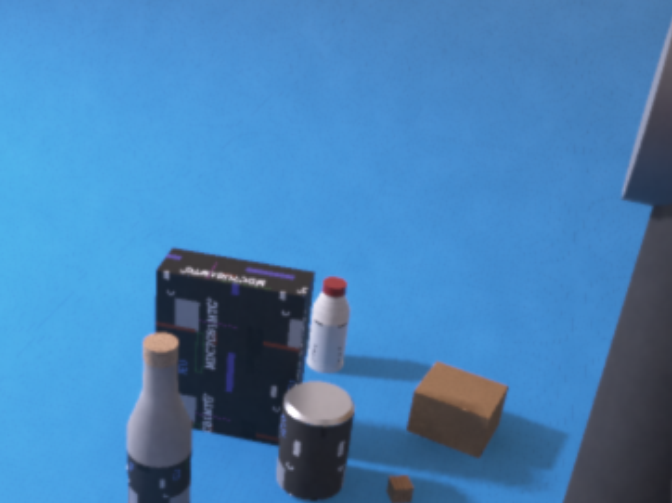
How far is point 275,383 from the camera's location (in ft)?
3.21

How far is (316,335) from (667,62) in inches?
30.58

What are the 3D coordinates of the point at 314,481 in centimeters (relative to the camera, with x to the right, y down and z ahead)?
(-2.2, 23.9, 92.4)

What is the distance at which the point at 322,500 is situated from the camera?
93.9cm

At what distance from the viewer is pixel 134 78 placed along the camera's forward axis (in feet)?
7.12

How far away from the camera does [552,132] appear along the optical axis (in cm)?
211.3

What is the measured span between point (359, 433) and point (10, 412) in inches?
16.11

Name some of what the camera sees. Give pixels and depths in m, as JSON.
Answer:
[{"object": "bottle", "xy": [158, 455], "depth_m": 0.788}, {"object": "can", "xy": [314, 440], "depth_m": 0.899}, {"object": "box", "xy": [234, 338], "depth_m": 0.960}]

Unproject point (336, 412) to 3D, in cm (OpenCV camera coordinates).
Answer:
(0.1, 16.3, 90.5)

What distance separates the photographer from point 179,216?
1526 mm

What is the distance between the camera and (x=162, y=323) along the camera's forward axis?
3.174 ft

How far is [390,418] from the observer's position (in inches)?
42.86

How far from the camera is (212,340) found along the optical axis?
966 millimetres
